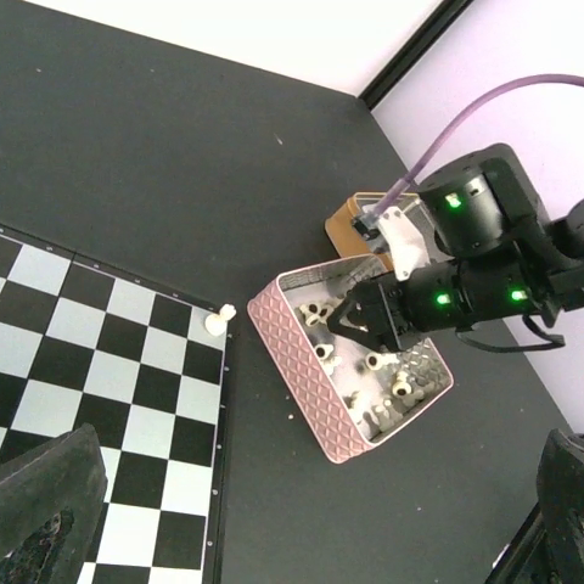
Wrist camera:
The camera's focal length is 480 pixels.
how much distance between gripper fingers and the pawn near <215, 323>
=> ~0.302 m
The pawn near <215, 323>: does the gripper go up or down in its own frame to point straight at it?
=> down
